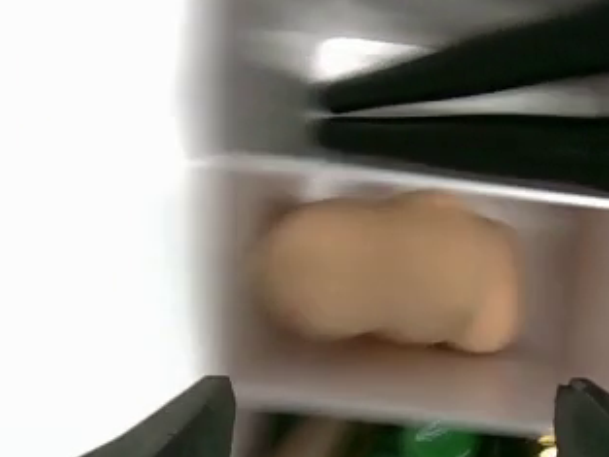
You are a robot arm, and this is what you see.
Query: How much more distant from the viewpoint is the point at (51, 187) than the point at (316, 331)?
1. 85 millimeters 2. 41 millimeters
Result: 1.
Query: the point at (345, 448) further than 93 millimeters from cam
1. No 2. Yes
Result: 2.
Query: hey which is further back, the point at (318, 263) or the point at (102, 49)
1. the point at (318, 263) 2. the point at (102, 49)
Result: 2.
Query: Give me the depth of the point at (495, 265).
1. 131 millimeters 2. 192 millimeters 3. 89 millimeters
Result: 2.
